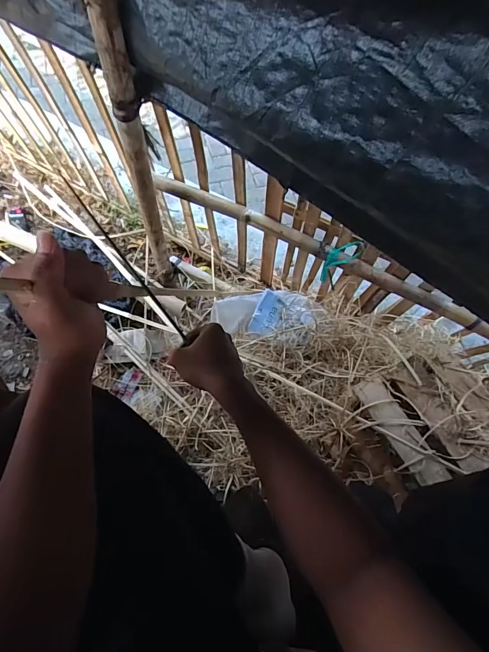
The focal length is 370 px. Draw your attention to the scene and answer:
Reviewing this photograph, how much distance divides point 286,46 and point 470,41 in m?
0.216

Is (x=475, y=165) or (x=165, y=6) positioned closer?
(x=475, y=165)

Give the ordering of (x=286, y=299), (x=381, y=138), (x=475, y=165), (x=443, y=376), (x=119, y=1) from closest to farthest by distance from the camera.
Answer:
(x=475, y=165), (x=381, y=138), (x=119, y=1), (x=443, y=376), (x=286, y=299)

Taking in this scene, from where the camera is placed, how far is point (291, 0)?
447mm

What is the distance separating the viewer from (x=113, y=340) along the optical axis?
1.260m

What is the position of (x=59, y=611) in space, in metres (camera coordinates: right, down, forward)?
(-0.146, 0.224, 0.293)

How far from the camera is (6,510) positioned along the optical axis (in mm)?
303

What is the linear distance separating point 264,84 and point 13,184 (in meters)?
1.439

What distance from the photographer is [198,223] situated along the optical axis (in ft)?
4.884

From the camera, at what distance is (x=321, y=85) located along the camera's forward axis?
46.5cm

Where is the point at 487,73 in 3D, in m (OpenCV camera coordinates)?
(0.241, -0.250, 0.370)

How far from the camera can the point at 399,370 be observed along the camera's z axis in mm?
941

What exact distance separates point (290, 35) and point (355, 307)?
2.783 ft

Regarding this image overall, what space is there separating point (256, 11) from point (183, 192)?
0.551m

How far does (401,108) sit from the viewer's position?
0.423 metres

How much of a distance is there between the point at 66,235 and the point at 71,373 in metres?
1.185

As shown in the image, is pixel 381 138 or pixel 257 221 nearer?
pixel 381 138

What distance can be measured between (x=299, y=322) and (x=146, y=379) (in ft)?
1.759

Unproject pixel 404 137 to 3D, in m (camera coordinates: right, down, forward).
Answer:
(0.183, -0.215, 0.425)

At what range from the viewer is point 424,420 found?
2.889 ft

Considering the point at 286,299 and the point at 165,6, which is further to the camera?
the point at 286,299

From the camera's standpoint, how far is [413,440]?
2.809 ft

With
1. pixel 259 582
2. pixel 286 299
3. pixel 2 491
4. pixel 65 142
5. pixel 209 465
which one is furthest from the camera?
pixel 65 142
